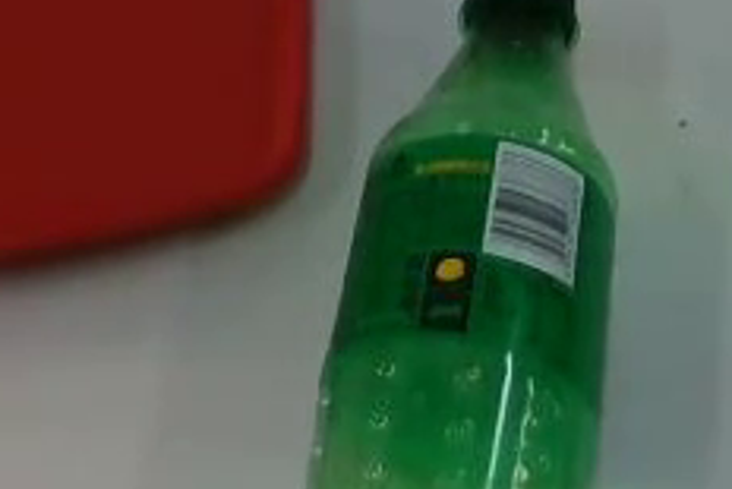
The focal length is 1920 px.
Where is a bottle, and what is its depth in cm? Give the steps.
Location: (452, 452)
Endpoints: (324, 392), (597, 419)
Apparent size = sqrt((597 - 324)**2 + (419 - 392)**2) = 274 px
Actual size ~ 6.0 cm
Distance from the camera = focal length * actual size / apparent size = 1920 * 6.0 / 274 = 42.0 cm
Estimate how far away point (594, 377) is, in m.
0.43
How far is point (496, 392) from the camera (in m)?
0.40
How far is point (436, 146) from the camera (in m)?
0.45
